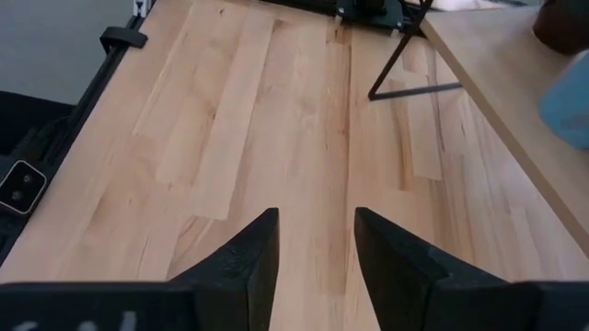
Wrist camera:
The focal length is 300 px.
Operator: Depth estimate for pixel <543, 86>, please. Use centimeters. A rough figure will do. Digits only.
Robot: 31
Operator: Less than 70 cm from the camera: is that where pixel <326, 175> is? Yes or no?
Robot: yes
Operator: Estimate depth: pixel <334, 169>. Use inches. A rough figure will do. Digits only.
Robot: 15
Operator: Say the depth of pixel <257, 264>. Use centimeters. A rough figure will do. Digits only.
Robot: 7
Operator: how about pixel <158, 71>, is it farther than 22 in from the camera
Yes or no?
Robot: no
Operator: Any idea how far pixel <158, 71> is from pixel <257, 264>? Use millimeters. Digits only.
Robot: 428
